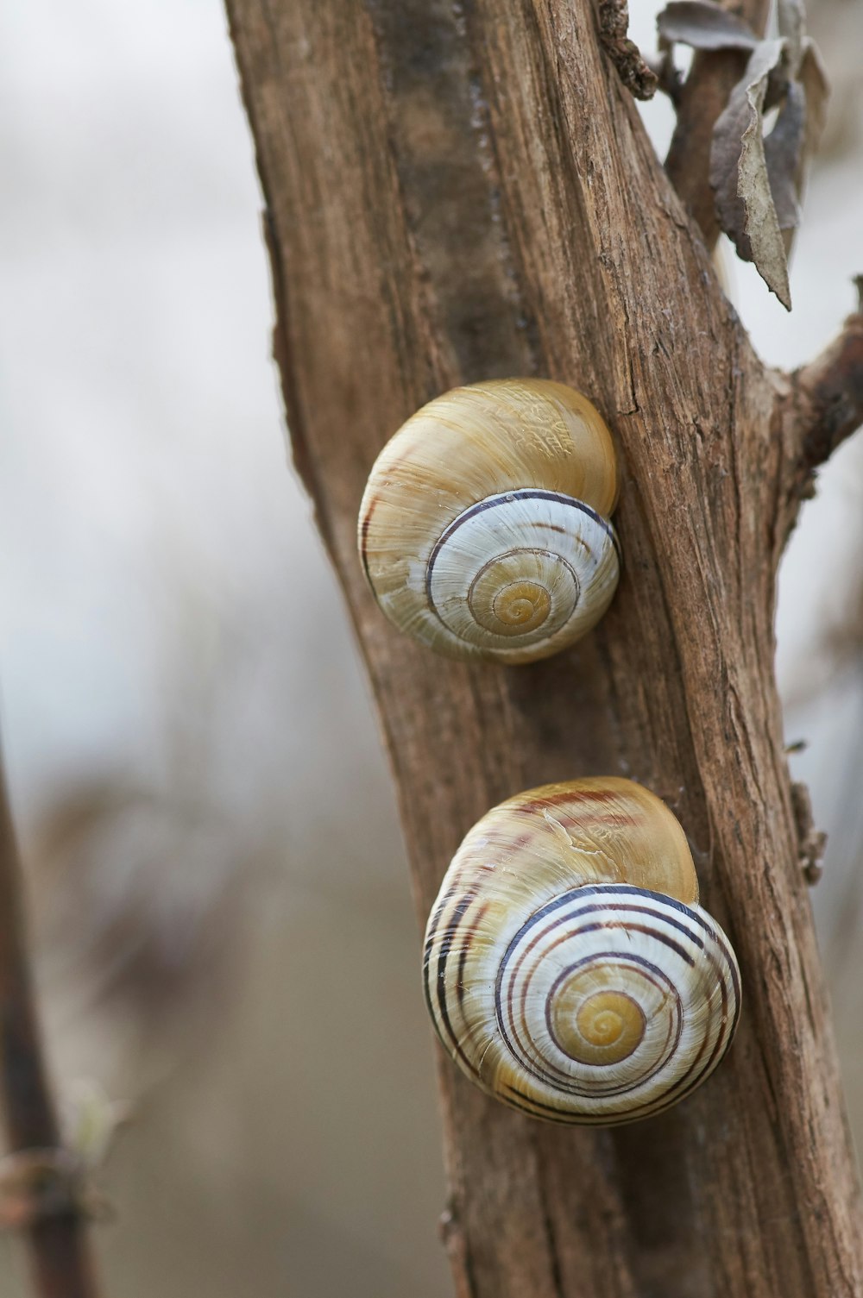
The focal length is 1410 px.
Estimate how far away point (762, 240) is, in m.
0.087
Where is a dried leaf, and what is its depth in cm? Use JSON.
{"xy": [749, 172], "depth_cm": 8.7}
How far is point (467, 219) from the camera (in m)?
0.097
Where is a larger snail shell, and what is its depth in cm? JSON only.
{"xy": [580, 956], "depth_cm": 8.7}
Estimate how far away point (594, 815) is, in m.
0.090
